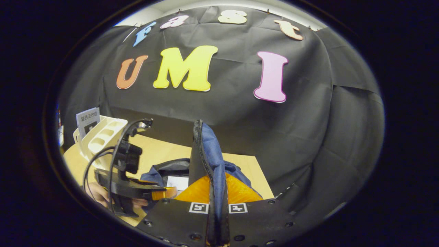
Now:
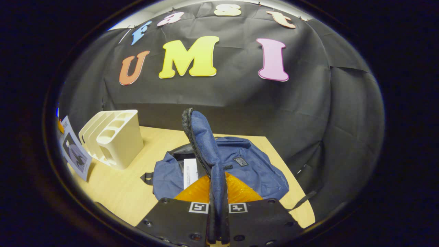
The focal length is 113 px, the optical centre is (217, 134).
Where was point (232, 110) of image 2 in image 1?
[222, 129]
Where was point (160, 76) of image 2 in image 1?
[154, 85]
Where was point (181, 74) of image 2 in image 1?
[174, 85]
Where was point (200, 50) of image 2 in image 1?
[196, 61]
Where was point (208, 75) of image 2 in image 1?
[201, 90]
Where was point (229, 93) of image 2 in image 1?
[220, 111]
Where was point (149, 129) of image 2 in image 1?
[137, 140]
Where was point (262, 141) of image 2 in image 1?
[250, 160]
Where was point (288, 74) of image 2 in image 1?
[285, 95]
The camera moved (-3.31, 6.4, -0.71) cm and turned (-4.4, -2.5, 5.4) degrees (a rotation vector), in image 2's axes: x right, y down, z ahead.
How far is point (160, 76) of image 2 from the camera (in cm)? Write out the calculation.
Same point in image 1: (154, 85)
Lens distortion: too large to triangulate
Depth by eye ≈ 54.4 cm
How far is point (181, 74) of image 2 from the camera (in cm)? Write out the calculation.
Same point in image 1: (174, 85)
Lens distortion: too large to triangulate
Depth by eye ≈ 52.8 cm
